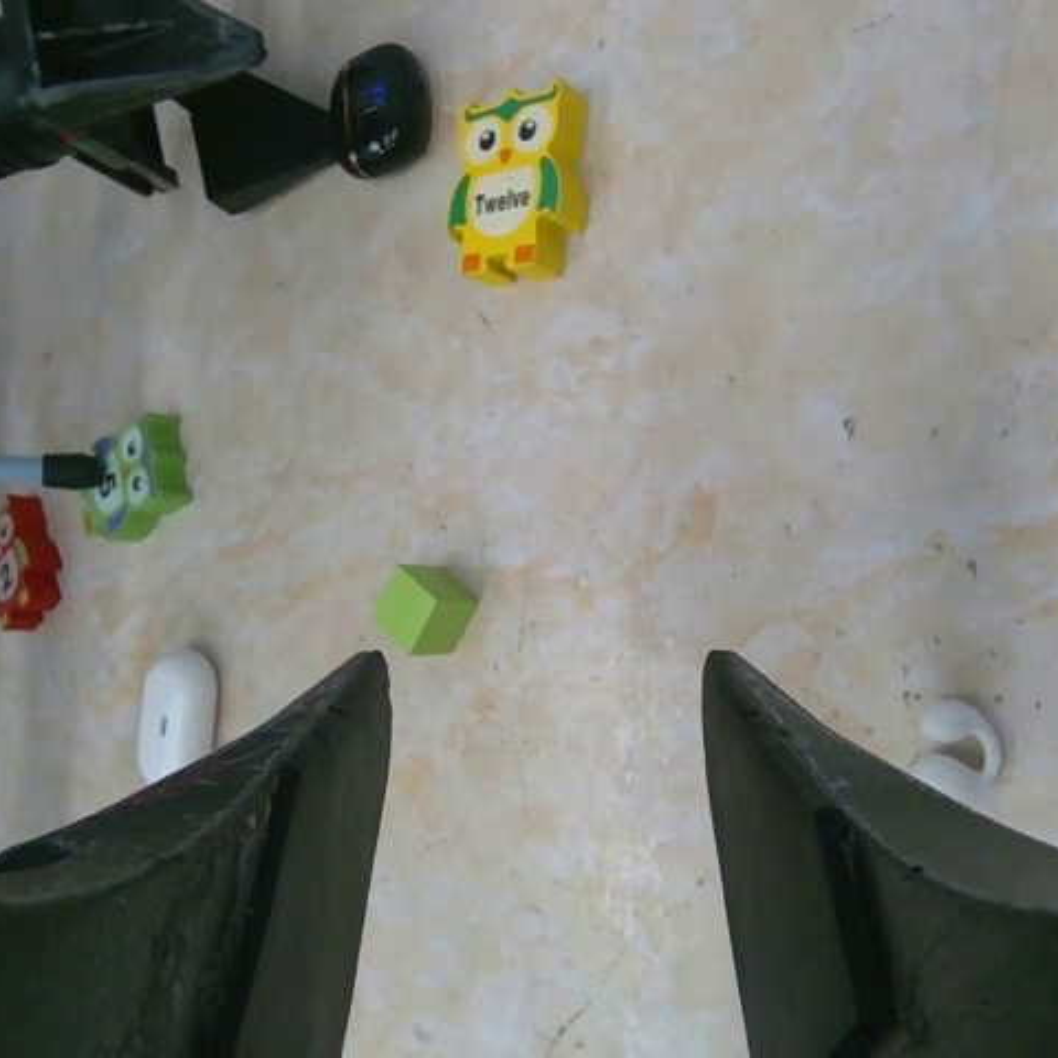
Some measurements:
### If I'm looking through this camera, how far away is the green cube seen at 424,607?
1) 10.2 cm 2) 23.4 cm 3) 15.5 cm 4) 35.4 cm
4) 35.4 cm

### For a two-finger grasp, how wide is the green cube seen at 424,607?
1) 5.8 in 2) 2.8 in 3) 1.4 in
3) 1.4 in

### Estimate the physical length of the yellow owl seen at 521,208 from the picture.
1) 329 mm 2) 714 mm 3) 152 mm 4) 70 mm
4) 70 mm

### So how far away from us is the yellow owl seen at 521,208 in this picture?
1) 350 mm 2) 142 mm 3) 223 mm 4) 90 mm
1) 350 mm

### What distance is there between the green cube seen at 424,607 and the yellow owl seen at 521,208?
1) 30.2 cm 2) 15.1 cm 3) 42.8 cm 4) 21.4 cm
2) 15.1 cm

